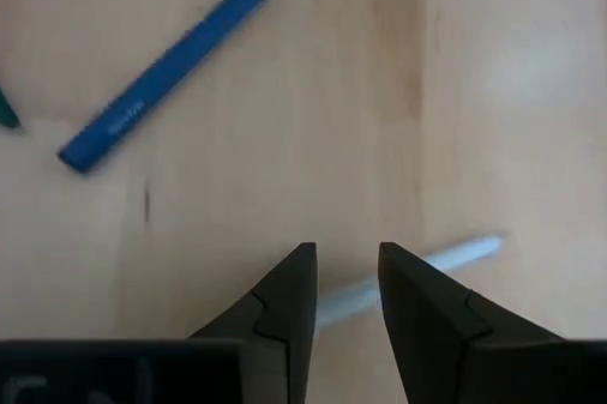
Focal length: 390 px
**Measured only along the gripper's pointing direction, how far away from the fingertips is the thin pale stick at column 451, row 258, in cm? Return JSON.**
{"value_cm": 2.0}

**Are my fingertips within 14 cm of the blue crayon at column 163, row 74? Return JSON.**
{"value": true}

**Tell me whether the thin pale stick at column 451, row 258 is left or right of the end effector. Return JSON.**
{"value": "right"}

